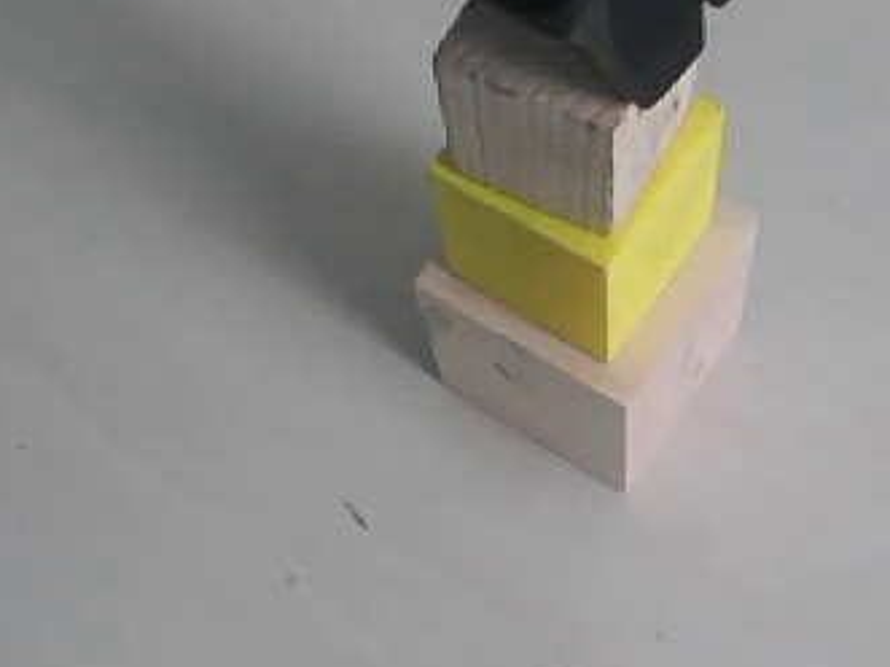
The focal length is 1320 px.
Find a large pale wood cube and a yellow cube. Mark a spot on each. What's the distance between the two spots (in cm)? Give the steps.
Large pale wood cube: at (539, 133), depth ≈ 32.5 cm
Yellow cube: at (579, 283), depth ≈ 37.1 cm
Offset in the image plane ≈ 3.5 cm
Depth offset = 37.1 - 32.5 = 4.6 cm
Distance = √(offset in the image plane² + depth offset²) = √(3.5² + 4.6²) = 5.8 cm
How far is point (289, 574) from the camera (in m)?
0.473
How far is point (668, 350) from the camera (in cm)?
41.0
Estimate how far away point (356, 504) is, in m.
0.482
